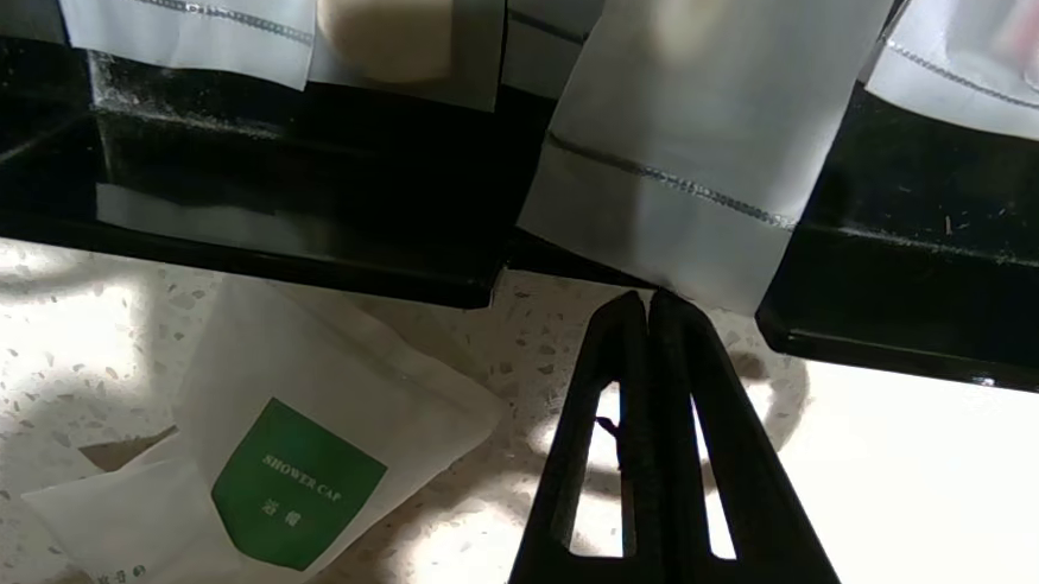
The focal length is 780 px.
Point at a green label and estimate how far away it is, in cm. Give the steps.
Location: (295, 486)
Edges: (249, 555), (328, 432)
Size in the image = sqrt((328 - 249)^2 + (555 - 432)^2) = 146 px
Real size ≈ 2.8 cm
Distance = focal length * real size / size in the image = 780 * 2.8 / 146 = 15.0 cm
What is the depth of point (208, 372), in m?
0.152
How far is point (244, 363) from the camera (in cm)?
15.1
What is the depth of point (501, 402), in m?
0.182
